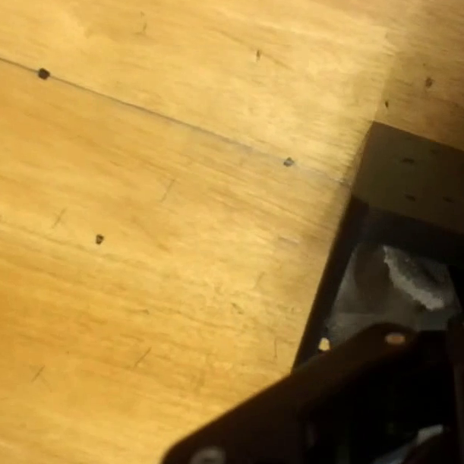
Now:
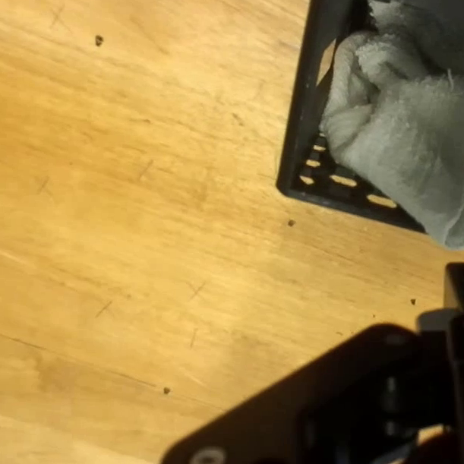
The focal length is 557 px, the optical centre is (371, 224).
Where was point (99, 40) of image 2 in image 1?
[99, 239]
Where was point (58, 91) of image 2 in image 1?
[57, 286]
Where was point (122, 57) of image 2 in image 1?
[122, 253]
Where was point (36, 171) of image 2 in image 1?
[32, 360]
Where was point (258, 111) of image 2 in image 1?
[258, 300]
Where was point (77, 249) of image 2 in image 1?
[71, 434]
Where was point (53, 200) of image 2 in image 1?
[48, 388]
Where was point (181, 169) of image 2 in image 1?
[179, 356]
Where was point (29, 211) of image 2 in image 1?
[23, 399]
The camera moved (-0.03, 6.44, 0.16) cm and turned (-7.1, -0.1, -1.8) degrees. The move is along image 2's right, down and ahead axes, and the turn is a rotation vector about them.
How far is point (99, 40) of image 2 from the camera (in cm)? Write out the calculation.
In image 1: (99, 239)
Lens distortion: small
Corrected for the turn = (99, 239) rotated by (7.1, 0.1, 1.8) degrees = (100, 161)
Parallax in y = 161 - 40 = 121 px
Pixels from centre = 161 - 224 = -63 px
Depth = (focal length * move down - pixels from centre * move ahead) / parallax = (557 * 6.44 - (-63) * 0.16) / 121 = (3587.08 - (-10.08)) / 121 = 3597.16 / 121 = 29.7 cm
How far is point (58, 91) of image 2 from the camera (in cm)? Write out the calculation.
In image 1: (57, 286)
Lens distortion: small
Corrected for the turn = (57, 286) rotated by (7.1, 0.1, 1.8) degrees = (59, 207)
Parallax in y = 207 - 91 = 116 px
Pixels from centre = 207 - 224 = -17 px
Depth = (focal length * move down - pixels from centre * move ahead) / parallax = (557 * 6.44 - (-17) * 0.16) / 116 = (3587.08 - (-2.72)) / 116 = 3589.8 / 116 = 30.9 cm
